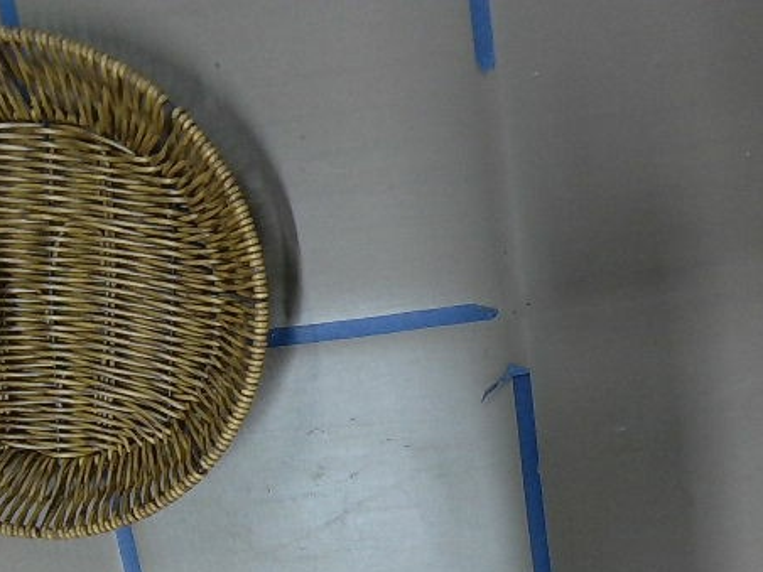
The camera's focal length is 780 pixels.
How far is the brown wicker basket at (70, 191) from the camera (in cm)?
38.6
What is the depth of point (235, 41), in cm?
39.7
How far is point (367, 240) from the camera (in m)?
0.41
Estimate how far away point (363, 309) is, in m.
0.42
